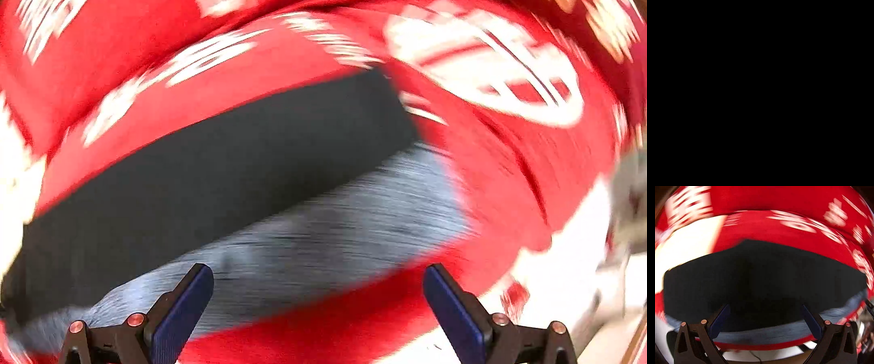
### If I drew a straight line from the surface at x=717, y=316 to the surface at x=793, y=231, how long would it be in inches? A rough figure will do.
11 inches.

### Please determine whether the surface at x=767, y=207 is closer to the camera than the surface at x=793, y=231.
No.

### Give me the depth of the surface at x=800, y=235. [inches] A rough figure will do.
9 inches.

### From where the camera stands, is the surface at x=779, y=239 or the surface at x=804, y=215 closer?
The surface at x=779, y=239.

### What's the z-distance of the surface at x=717, y=316 from the camera in inches? A rough figure will do.
3 inches.

